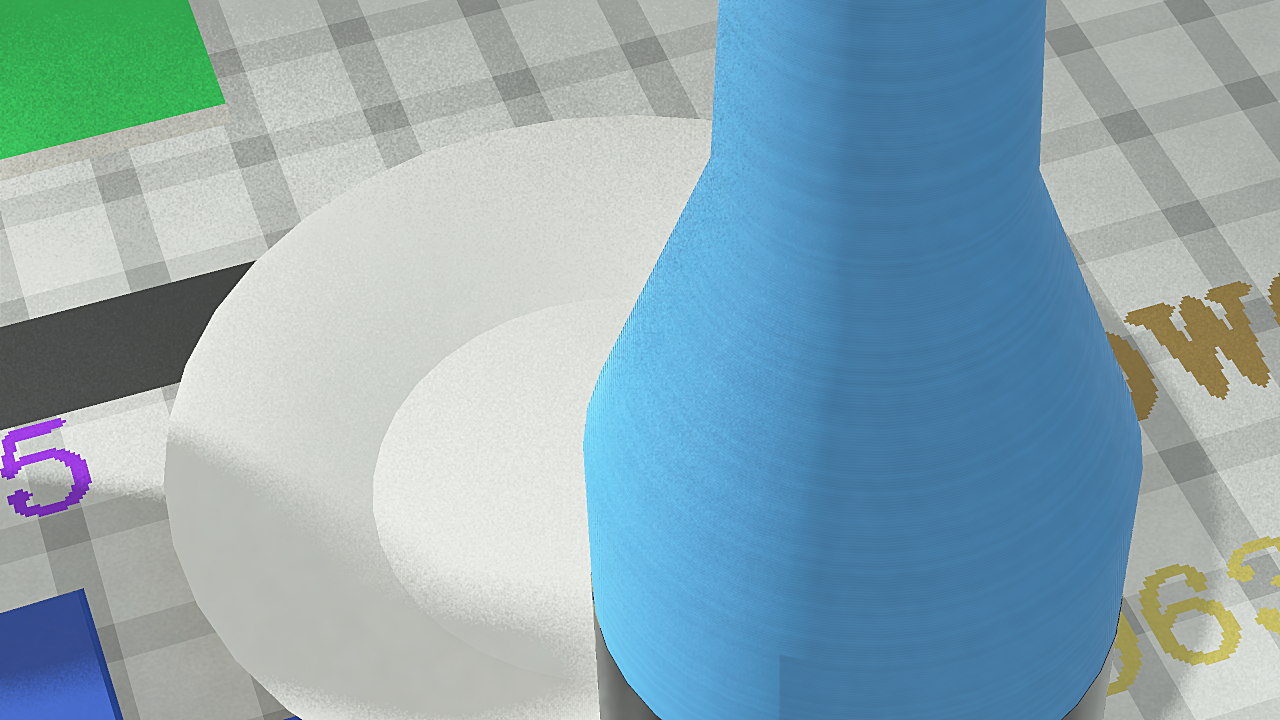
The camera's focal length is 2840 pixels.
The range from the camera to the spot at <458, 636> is 0.455m.
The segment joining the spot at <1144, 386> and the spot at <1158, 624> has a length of 0.051m.
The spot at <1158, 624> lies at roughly 0.458m from the camera.
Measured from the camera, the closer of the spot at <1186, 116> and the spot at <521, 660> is the spot at <521, 660>.
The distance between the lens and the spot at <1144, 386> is 0.492m.
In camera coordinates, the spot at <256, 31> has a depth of 0.561m.
